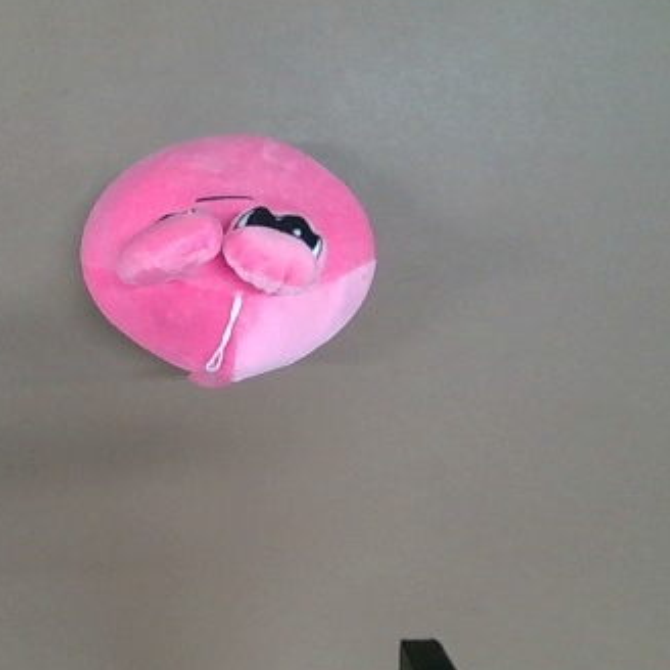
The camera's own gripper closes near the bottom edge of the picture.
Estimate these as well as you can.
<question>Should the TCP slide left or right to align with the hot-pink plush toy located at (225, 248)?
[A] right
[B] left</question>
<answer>A</answer>
